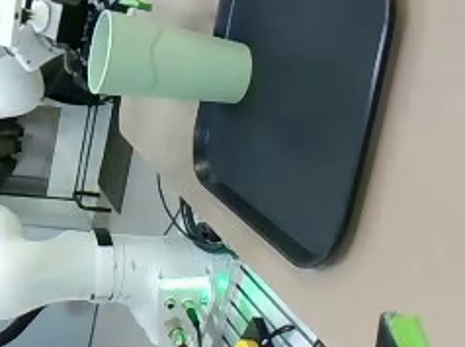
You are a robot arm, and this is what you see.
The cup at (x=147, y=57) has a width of 7 cm.
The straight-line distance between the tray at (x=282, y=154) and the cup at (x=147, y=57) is 16 cm.
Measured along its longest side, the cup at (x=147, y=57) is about 17 cm.
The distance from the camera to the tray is 65 cm.
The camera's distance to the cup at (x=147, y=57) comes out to 69 cm.
